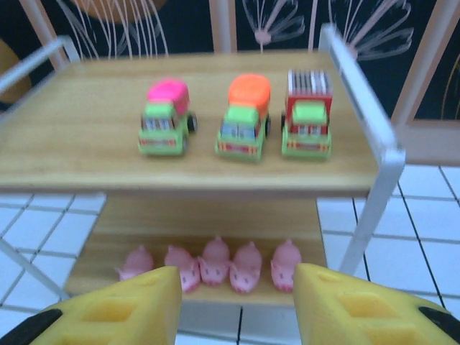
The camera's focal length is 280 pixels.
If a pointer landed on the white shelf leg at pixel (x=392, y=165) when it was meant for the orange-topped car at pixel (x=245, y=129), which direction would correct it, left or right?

left

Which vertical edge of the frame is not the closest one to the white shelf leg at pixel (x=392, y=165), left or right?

left

